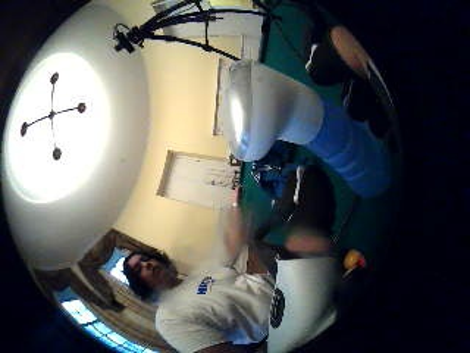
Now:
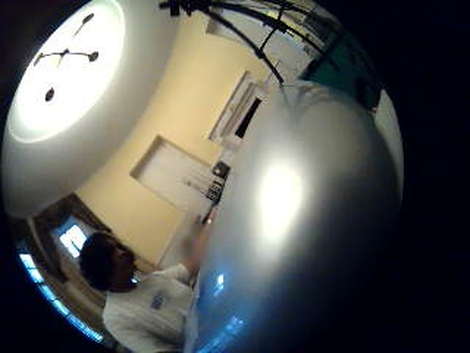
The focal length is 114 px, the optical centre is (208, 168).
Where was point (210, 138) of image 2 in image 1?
[215, 134]
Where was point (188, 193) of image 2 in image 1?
[215, 191]
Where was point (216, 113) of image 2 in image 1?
[212, 110]
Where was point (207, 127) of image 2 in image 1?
[209, 125]
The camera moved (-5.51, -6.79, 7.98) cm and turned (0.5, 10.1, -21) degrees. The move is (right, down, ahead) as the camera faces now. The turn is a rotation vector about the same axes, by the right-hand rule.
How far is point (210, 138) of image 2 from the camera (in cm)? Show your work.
Same point in image 1: (215, 134)
Lens distortion: small
With the camera's turn undone = (215, 134) rotated by (-0.5, -10.1, 21) degrees = (207, 136)
Shift in x = 207 - 210 = -3 px, too small to triangulate
Depth ~ 291.1 cm
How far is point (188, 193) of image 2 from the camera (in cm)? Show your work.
Same point in image 1: (215, 191)
Lens distortion: small
With the camera's turn undone = (215, 191) rotated by (-0.5, -10.1, 21) degrees = (186, 190)
Shift in y = 190 - 193 = -3 px, too small to triangulate
Depth ~ 280.0 cm
